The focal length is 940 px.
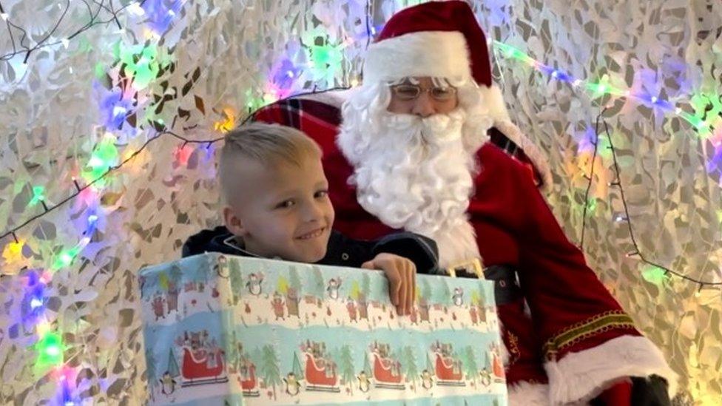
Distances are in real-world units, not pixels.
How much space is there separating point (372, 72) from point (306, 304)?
3.60 ft

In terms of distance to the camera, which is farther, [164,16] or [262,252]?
[164,16]

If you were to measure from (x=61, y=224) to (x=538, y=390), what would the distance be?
1082 millimetres

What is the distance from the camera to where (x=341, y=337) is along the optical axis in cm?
128

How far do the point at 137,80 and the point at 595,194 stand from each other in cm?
115

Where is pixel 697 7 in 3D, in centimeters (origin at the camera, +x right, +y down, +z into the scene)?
(82, -47, 229)

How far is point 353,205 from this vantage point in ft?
7.08

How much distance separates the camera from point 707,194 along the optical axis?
7.39ft

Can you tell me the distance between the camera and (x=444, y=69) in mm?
2170

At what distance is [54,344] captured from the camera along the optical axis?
6.24ft

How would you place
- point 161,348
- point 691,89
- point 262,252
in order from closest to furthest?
point 161,348
point 262,252
point 691,89

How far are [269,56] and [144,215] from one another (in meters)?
0.54

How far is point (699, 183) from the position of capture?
2260mm

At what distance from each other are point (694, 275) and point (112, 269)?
4.45ft

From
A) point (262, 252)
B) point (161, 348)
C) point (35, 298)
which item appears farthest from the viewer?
point (35, 298)

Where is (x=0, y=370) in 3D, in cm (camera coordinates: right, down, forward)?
(-70, 33, 184)

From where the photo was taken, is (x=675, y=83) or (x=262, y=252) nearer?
(x=262, y=252)

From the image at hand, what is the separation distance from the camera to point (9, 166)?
190 cm

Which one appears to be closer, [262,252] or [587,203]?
[262,252]

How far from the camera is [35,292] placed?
189 centimetres

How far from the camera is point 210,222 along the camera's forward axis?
2.13 metres

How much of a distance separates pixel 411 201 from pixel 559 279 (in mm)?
394

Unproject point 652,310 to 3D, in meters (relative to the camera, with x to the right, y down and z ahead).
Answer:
(0.71, 0.26, 2.30)
